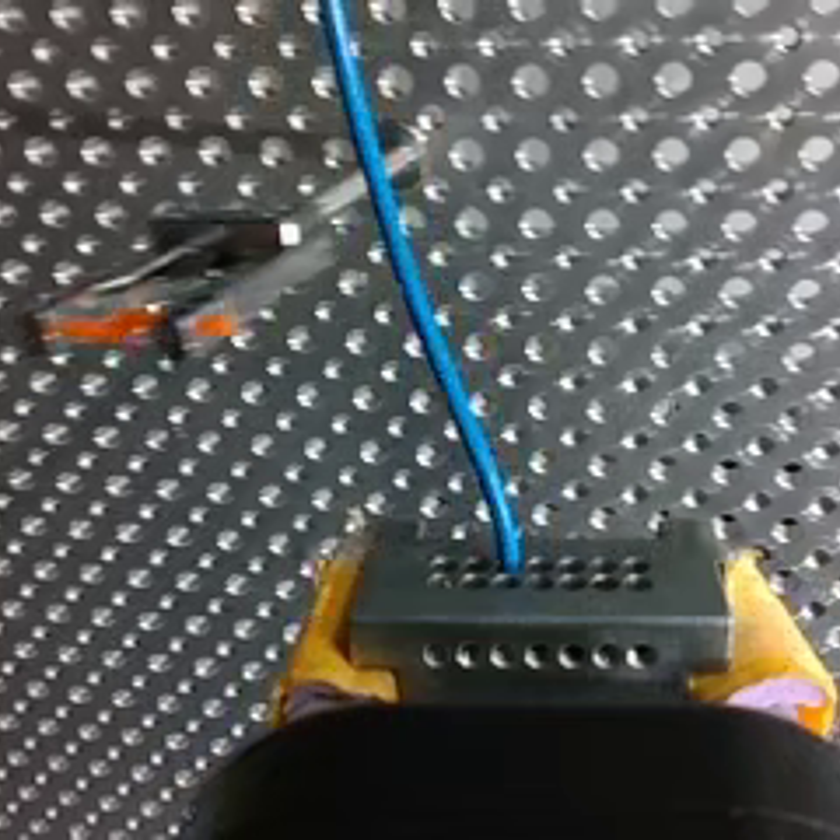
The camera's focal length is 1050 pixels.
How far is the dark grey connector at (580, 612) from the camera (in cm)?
11.3
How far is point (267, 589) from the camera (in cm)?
39.8
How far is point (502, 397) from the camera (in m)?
0.345
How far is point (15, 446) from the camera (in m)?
0.391
